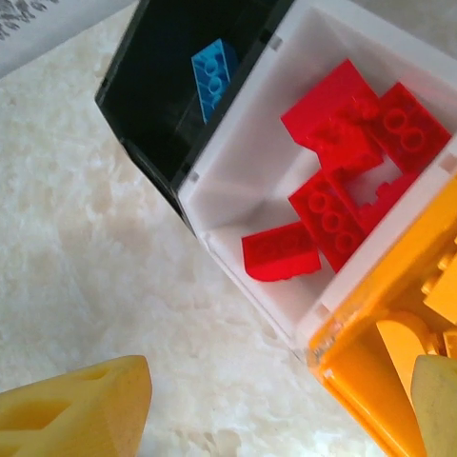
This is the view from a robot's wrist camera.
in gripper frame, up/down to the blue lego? Up 0.064 m.
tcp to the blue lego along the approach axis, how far 0.259 m.
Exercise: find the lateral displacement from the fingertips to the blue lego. Left 0.051 m.
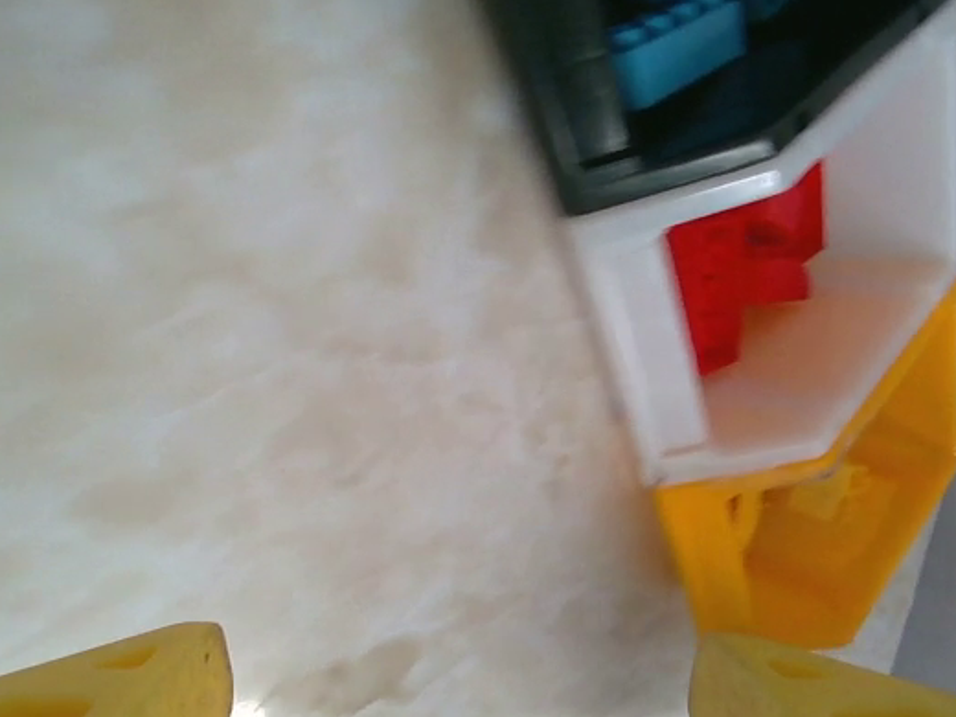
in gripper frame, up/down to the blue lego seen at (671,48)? Up 0.072 m.
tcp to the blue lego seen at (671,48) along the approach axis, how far 0.202 m.
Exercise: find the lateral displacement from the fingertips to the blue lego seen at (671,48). Right 0.070 m.
